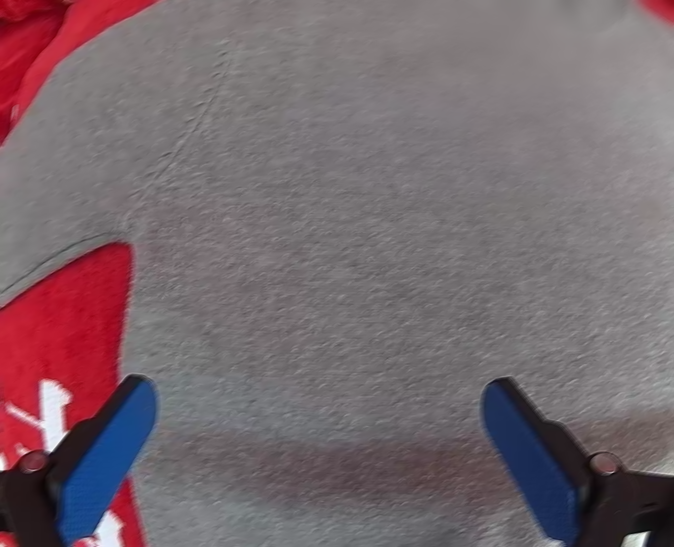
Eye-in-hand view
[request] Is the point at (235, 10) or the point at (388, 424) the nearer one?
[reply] the point at (388, 424)
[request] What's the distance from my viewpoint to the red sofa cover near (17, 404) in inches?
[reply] 7.3 inches
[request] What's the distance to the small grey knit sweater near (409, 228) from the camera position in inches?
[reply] 6.3 inches
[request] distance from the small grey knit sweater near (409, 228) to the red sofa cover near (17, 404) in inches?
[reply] 10.6 inches
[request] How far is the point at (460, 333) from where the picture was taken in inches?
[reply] 5.9 inches
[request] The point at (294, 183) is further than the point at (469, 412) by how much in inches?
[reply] 0.9 inches
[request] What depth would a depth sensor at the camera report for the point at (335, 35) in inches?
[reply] 6.8 inches
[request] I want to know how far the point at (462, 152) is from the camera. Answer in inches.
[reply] 6.3 inches
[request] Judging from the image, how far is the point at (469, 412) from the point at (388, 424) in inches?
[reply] 1.3 inches
